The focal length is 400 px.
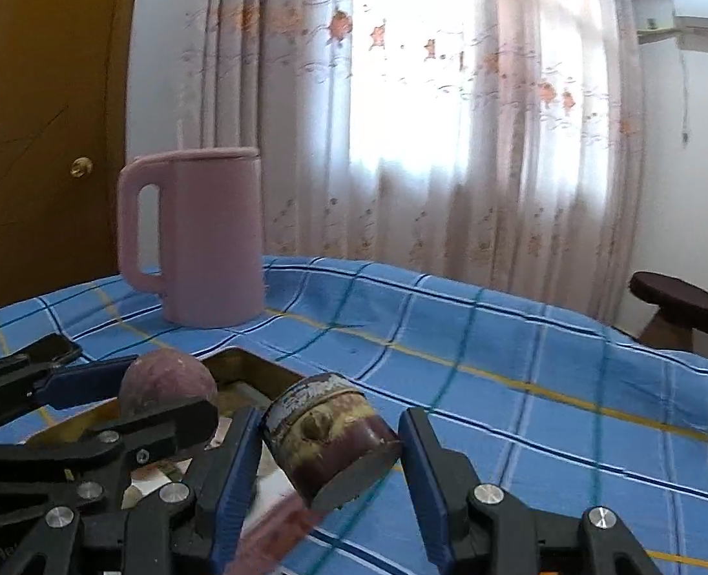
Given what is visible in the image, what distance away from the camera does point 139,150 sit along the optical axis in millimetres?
926

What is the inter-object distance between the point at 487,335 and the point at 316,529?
271 millimetres

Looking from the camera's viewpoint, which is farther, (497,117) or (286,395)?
(497,117)

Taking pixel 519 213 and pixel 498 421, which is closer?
pixel 498 421

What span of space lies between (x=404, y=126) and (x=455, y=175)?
0.274m

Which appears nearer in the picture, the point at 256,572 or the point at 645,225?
the point at 256,572

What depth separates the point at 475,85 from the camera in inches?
49.94

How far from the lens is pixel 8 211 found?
73.2 cm

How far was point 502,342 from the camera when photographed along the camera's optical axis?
390 millimetres

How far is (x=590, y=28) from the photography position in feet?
4.745

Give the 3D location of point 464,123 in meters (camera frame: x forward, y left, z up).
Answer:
(1.314, -0.405, 0.596)

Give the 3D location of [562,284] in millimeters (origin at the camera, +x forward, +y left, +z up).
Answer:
(1852, -1078, 32)

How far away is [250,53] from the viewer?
0.909 meters

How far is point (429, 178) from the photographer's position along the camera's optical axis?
128.7 cm

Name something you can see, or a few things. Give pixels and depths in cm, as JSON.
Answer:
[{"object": "kettle", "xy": [201, 239], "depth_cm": 42.9}]

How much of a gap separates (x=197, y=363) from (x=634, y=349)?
39.3 cm

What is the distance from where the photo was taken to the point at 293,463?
3.78 inches

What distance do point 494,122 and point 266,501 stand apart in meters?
1.390
